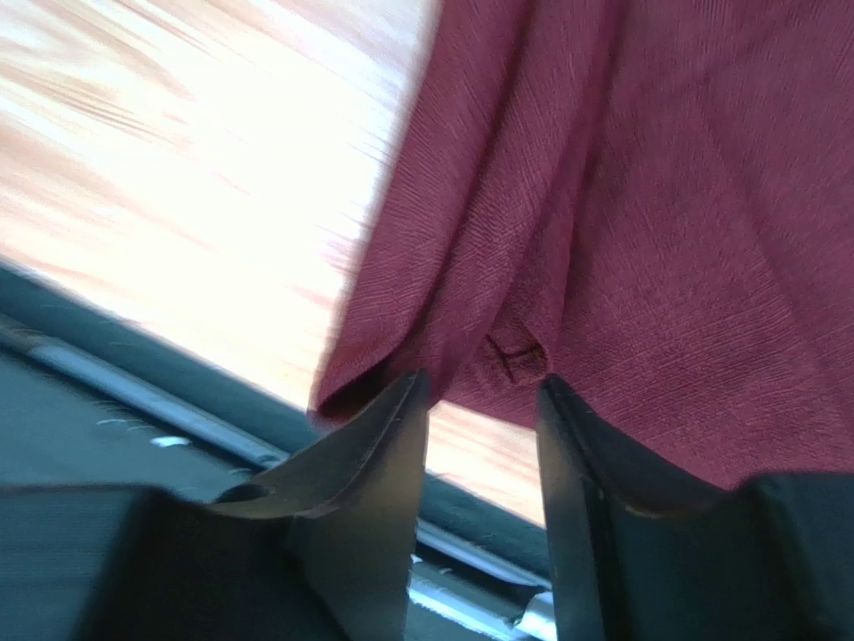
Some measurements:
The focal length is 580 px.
how far left-right is the cloth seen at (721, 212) relative to the hand
Answer: Right: 72 millimetres
If the hand keeps moving straight where it points, how far until the fingertips are level with the cloth?
Answer: 52 millimetres
